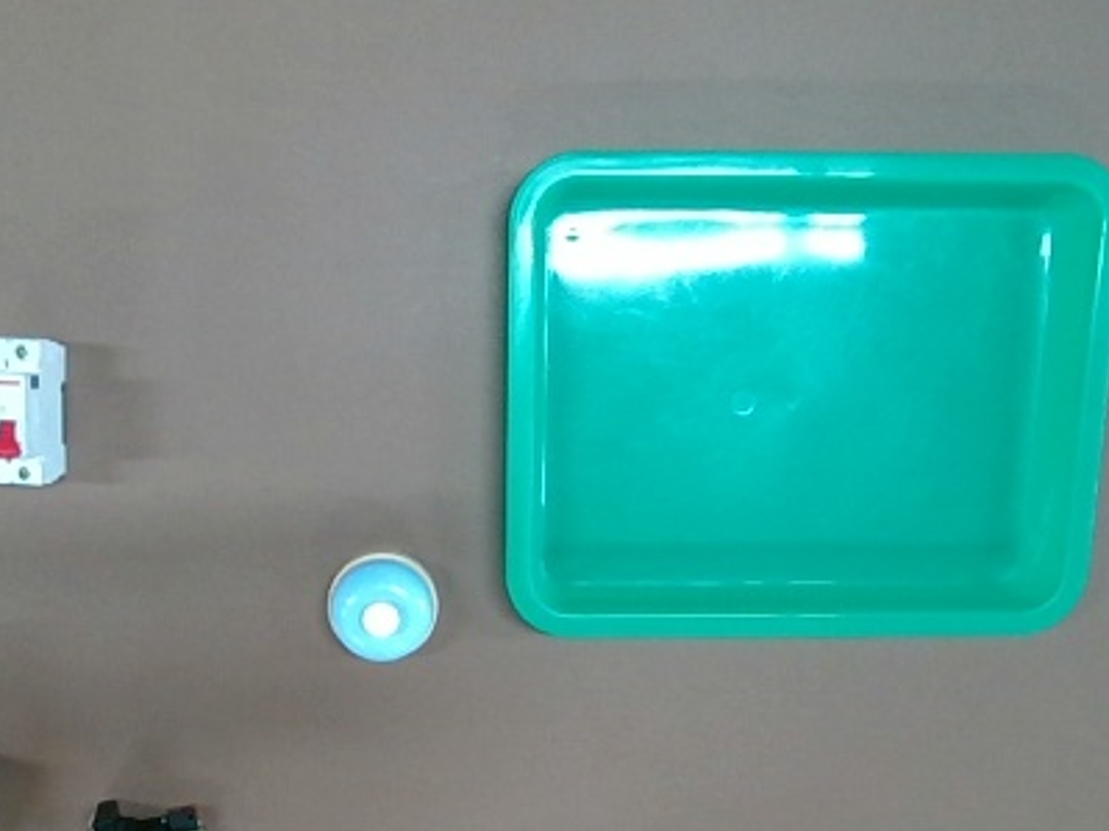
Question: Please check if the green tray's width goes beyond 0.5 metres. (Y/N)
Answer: N

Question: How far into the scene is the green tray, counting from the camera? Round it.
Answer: 0.61 metres

